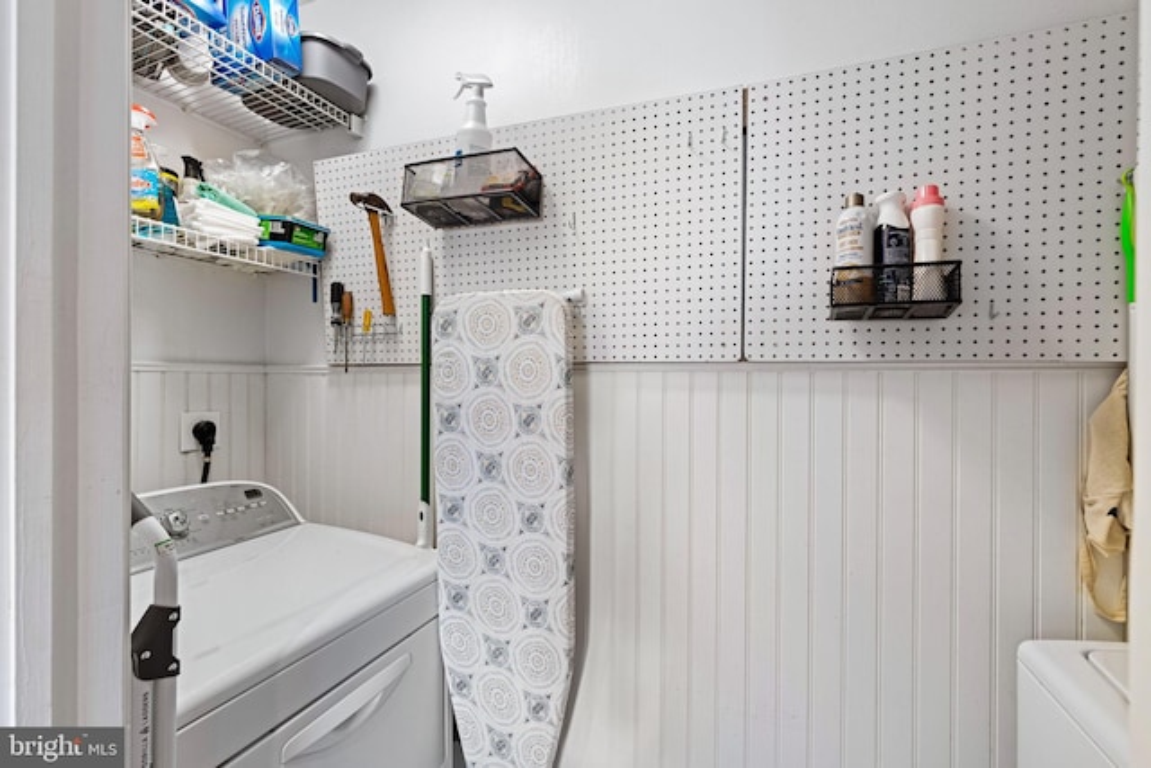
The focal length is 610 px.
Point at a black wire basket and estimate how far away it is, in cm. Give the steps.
Location: (896, 292)
Edge pixels: (831, 295), (961, 286)
Size in the image = √((961 − 831)² + (295 − 286)²) = 130 px
Real size ≈ 27.0 cm
Distance = focal length × real size ÷ size in the image = 610 × 27.0 ÷ 130 = 126.7 cm
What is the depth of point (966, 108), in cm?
133.4
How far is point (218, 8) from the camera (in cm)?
152.4
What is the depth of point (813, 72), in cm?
144.4
